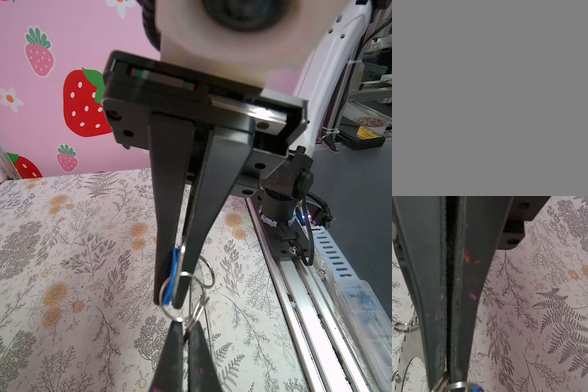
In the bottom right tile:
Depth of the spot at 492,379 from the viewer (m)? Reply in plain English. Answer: Relative to the camera, the spot at 492,379 sits at a depth of 0.346 m.
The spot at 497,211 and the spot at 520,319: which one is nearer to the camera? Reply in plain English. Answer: Between the spot at 497,211 and the spot at 520,319, the one closer to the camera is the spot at 497,211.
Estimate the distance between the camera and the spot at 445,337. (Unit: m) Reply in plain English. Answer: The spot at 445,337 appears at a camera distance of 0.089 m.
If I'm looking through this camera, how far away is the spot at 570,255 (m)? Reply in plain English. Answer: Measured from the camera, the spot at 570,255 is 0.516 m away.
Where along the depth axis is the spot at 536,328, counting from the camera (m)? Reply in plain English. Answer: From where the picture was taken, the spot at 536,328 is about 0.407 m away.
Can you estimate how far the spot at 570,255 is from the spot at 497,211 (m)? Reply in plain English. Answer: distance from the spot at 497,211 to the spot at 570,255 is roughly 0.452 m
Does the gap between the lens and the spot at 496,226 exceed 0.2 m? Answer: no
